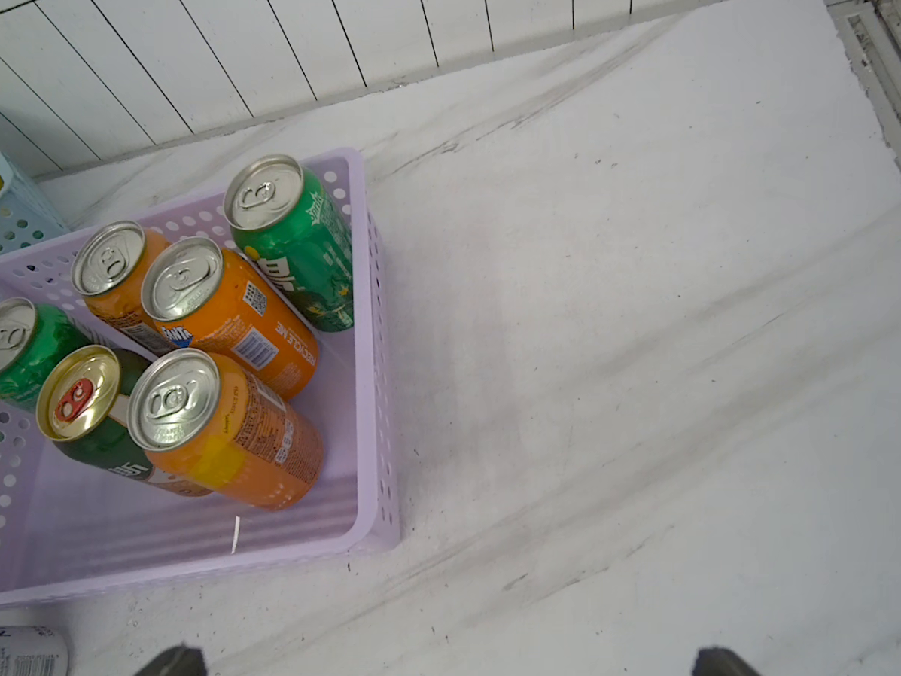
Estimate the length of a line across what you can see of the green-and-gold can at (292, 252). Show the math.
True size ≈ 6.0 cm
Endpoints: (266, 276), (338, 210)
Size in pixels = √((338 − 266)² + (276 − 210)²) = 98 px
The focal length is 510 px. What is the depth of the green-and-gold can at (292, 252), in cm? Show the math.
Depth = focal length × true size ÷ size in pixels = 510 × 6.0 ÷ 98 = 31.2 cm
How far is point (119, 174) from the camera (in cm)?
55.5
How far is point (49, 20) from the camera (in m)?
0.485
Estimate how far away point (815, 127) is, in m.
0.366
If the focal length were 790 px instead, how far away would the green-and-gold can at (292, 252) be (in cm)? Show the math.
Depth = focal length × true size ÷ size in pixels = 790 × 6.0 ÷ 98 = 48.4 cm
